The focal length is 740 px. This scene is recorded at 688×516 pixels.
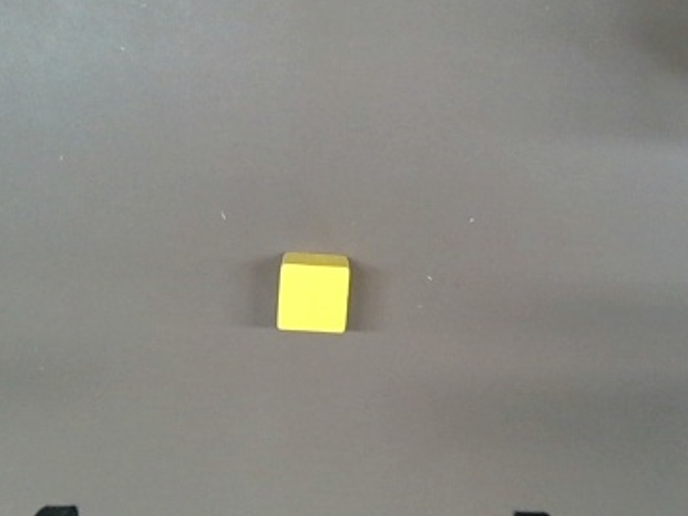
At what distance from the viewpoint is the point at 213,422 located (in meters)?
0.60

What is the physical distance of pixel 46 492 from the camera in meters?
0.62

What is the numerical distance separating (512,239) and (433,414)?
157 millimetres

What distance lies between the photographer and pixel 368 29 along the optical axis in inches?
21.41

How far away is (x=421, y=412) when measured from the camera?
0.60m

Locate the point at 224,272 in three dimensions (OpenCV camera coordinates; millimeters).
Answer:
(-94, 11, 580)

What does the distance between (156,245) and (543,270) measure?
0.999ft

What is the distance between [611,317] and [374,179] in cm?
22.1

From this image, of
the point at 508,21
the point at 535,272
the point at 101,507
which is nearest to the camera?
the point at 508,21

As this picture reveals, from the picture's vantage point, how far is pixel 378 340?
59.0 centimetres

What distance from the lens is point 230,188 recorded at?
1.860 ft

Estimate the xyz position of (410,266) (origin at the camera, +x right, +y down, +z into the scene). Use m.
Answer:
(0.052, 0.007, 0.578)

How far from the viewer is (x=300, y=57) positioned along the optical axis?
0.55 metres

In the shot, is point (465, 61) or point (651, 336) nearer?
point (465, 61)

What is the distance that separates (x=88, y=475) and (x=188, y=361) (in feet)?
0.44

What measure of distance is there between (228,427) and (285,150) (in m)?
0.23

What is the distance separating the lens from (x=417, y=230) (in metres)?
0.57

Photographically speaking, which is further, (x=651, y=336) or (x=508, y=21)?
(x=651, y=336)

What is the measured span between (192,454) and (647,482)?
1.257 feet

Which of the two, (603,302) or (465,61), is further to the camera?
(603,302)

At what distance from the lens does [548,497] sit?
0.62 m

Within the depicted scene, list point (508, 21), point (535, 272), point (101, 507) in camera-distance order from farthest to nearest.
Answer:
1. point (101, 507)
2. point (535, 272)
3. point (508, 21)

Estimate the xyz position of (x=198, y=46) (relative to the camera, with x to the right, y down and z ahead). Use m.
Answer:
(-0.108, -0.157, 0.547)
